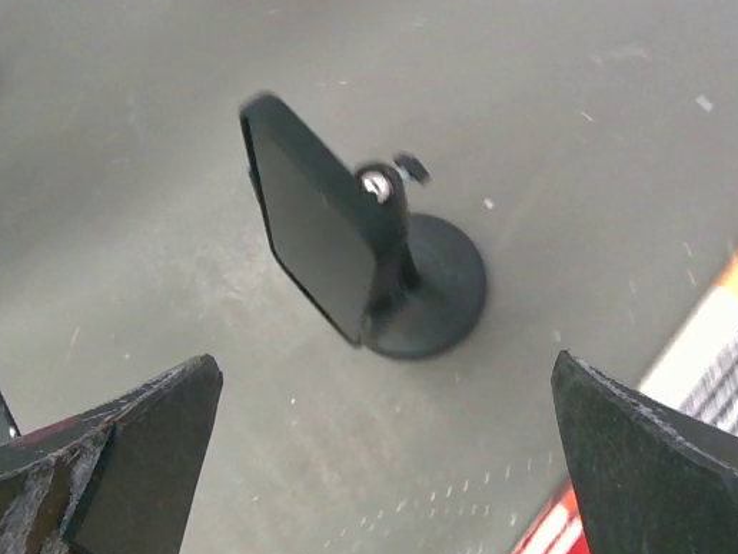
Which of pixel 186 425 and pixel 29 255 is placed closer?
pixel 186 425

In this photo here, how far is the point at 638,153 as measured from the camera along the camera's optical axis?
16.75 inches

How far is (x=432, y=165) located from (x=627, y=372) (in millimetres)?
216

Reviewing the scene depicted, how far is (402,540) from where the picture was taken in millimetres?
376

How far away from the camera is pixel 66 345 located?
463 millimetres

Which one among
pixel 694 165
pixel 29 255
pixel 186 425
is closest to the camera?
pixel 186 425

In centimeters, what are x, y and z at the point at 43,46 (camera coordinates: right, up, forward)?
(-31.4, 22.2, 56.0)

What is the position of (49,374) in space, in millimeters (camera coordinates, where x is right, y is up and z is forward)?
(-256, -78, 459)

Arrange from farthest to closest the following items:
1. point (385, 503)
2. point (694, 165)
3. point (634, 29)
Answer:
1. point (634, 29)
2. point (694, 165)
3. point (385, 503)

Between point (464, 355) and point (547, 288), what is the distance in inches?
3.12

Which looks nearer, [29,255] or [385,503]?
[385,503]

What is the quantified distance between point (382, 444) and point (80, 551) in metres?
0.326

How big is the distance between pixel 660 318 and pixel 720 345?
0.137ft

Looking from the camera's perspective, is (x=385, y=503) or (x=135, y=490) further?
(x=385, y=503)

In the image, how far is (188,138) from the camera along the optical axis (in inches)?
19.69

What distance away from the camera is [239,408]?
0.423 meters

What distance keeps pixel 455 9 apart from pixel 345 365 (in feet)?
1.061

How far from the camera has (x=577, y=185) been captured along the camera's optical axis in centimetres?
42.6

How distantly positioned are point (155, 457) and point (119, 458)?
1.5 cm

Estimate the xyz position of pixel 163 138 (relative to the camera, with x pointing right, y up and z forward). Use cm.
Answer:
(-18.0, 12.2, 50.5)

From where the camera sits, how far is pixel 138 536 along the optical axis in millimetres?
103

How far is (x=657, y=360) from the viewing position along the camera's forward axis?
0.380m

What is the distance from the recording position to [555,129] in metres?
0.443
